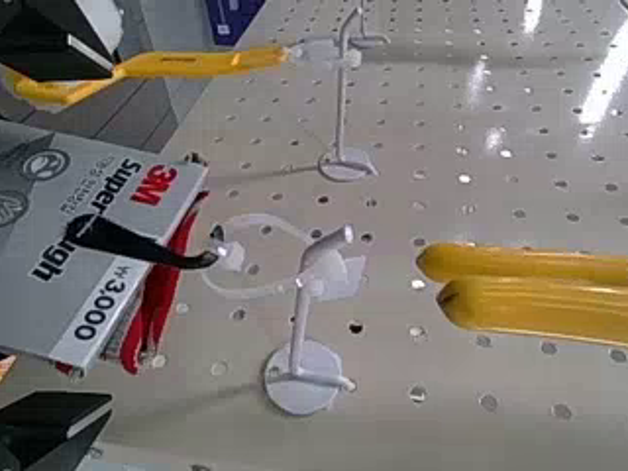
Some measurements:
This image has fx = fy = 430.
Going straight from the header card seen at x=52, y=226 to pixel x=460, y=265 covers 12.0 centimeters.
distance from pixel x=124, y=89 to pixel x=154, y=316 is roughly 68.0 centimeters
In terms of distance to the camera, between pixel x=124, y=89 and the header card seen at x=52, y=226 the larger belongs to pixel x=124, y=89.
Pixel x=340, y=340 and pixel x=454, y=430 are 6.0 centimeters apart.
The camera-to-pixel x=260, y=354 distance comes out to 19.4 centimeters.
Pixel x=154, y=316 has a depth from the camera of 12.6 centimeters.
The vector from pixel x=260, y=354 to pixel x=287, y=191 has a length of 11.3 centimeters.
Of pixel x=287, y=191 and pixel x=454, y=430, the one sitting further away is pixel x=287, y=191.
